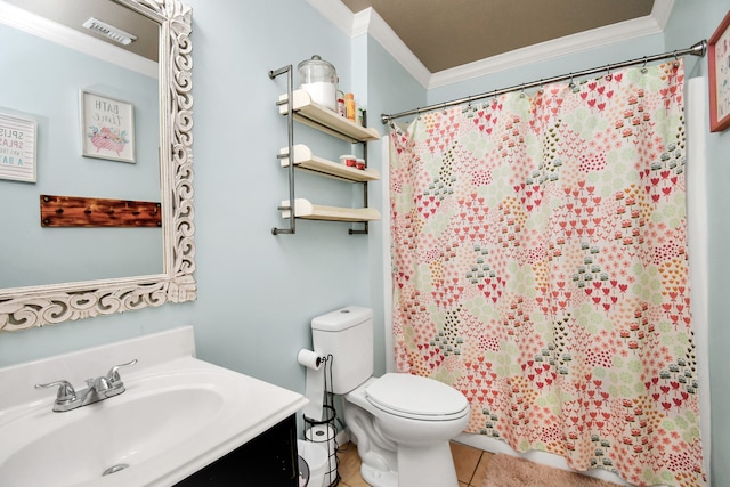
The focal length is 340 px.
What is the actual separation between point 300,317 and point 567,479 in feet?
4.93

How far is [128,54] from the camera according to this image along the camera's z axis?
3.33 feet

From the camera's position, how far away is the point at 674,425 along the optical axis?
57.9 inches

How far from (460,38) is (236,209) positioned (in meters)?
1.84

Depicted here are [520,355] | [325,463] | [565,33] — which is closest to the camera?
[325,463]

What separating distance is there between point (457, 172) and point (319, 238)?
860 millimetres

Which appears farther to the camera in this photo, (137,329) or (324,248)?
(324,248)

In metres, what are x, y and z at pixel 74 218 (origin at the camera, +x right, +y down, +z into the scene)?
(-0.78, -0.07, 0.91)

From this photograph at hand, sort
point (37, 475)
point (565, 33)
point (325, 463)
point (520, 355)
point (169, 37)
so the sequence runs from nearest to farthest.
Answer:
1. point (37, 475)
2. point (169, 37)
3. point (325, 463)
4. point (520, 355)
5. point (565, 33)

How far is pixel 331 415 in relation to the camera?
69.6 inches

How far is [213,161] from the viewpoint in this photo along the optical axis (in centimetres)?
124

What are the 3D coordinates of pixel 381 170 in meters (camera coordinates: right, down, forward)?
(0.10, -0.46, 2.13)

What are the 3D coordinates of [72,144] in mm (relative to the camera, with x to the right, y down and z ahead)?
(-773, -262, 894)

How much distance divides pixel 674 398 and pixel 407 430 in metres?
1.18

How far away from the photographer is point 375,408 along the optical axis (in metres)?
1.48

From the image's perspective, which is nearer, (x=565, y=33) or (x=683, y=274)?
(x=683, y=274)

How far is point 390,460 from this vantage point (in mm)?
1616

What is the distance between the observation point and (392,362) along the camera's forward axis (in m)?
2.15

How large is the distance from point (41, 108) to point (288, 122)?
817 mm

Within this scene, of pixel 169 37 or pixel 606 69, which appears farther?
pixel 606 69

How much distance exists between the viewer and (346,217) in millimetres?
1639

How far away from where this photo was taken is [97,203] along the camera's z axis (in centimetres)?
94

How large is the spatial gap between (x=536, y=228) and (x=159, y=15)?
1.76 metres
